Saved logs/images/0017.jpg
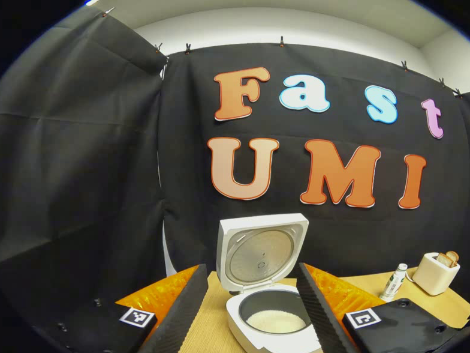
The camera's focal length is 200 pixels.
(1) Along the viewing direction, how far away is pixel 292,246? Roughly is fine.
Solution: Around 0.46 metres
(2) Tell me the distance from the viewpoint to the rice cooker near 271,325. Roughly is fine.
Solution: Around 0.36 metres
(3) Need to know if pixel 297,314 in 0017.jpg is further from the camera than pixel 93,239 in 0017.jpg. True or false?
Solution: False
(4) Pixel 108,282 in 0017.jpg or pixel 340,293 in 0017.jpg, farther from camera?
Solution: Pixel 108,282 in 0017.jpg
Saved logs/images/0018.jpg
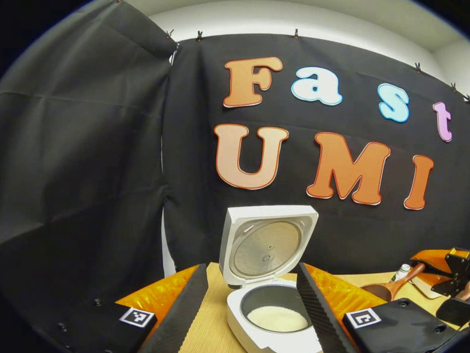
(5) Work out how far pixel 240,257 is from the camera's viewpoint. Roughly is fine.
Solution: Around 0.39 metres
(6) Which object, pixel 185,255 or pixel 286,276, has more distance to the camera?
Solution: Pixel 185,255
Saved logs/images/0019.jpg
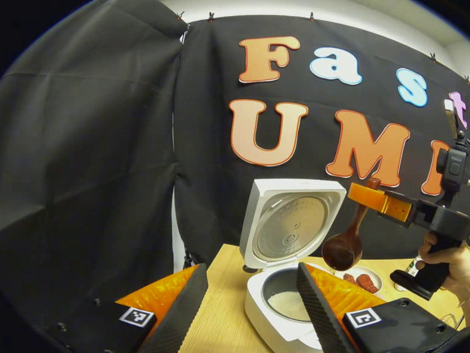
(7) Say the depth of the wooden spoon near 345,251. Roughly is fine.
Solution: Around 0.27 metres
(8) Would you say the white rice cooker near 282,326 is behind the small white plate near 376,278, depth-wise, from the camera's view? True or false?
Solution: False
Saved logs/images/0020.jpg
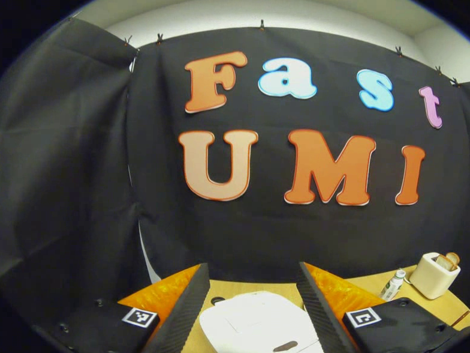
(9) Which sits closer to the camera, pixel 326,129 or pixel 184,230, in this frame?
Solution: Pixel 326,129
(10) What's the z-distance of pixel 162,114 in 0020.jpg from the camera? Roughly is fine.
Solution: Around 0.79 metres
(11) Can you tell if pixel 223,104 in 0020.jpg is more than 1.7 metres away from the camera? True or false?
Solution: False
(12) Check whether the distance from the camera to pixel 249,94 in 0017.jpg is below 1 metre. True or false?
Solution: True
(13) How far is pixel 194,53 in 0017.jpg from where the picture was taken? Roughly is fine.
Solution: Around 0.89 metres
